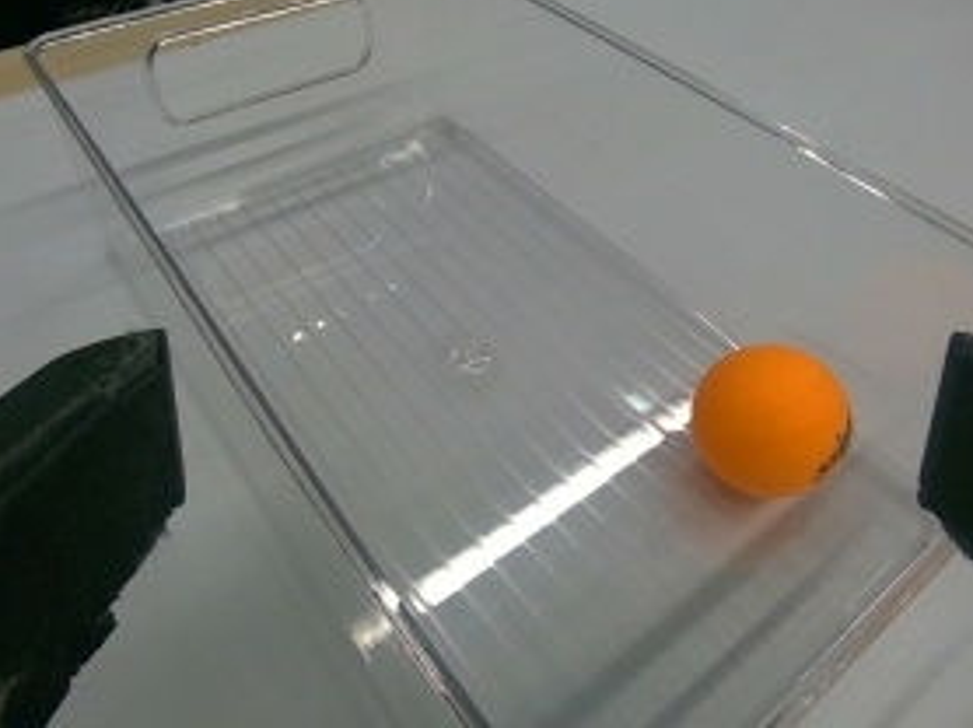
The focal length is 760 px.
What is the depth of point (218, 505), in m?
0.212
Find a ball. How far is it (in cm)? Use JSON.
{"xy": [775, 418], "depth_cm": 18.8}
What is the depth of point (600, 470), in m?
0.224
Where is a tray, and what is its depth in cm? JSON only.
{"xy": [267, 54], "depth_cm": 39.7}
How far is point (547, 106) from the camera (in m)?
0.369
